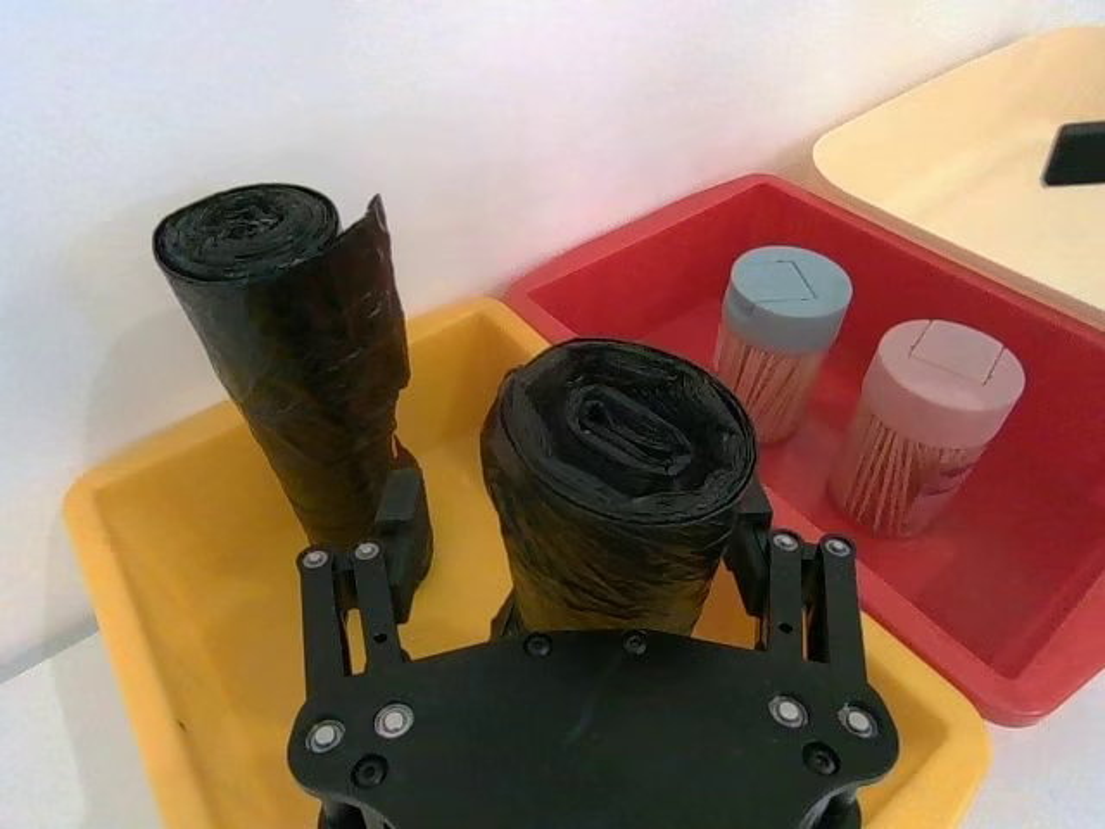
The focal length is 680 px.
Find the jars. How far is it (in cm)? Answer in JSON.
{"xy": [940, 423], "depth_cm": 23.7}
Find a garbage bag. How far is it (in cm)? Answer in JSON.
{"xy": [615, 449], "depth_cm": 13.1}
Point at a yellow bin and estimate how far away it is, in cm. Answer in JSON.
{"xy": [156, 572], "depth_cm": 25.0}
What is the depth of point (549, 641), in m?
0.12
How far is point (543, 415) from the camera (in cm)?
13.9
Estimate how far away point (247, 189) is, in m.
0.18
